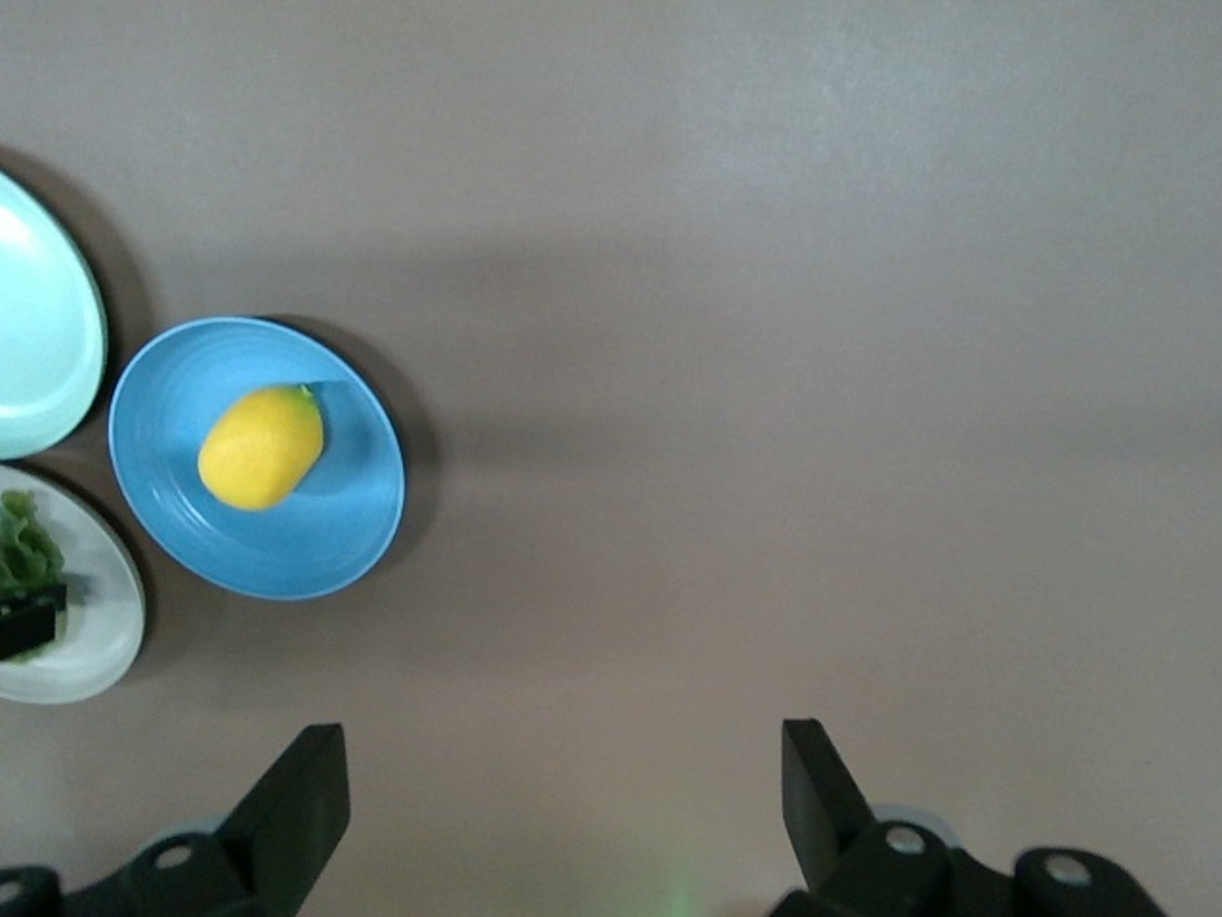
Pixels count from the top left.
Which would be easier to squeeze onto a nearly full shelf, the blue plate @ (298, 549) or the lemon @ (264, 440)?
the lemon
Suppose the planner flips the frame vertically. Which side, left or right, holds the blue plate @ (298, 549)?
left
Is it a mistake to try to cover the blue plate @ (298, 549) with a cloth cut exactly to the outline of the lemon @ (264, 440)?
yes
Would the lemon @ (264, 440) get closer to the centre if the camera's view shifted left?
yes
Suppose the image were accidentally flipped left-to-right. On which side of centre would the blue plate @ (298, 549) then be, left or right?
right
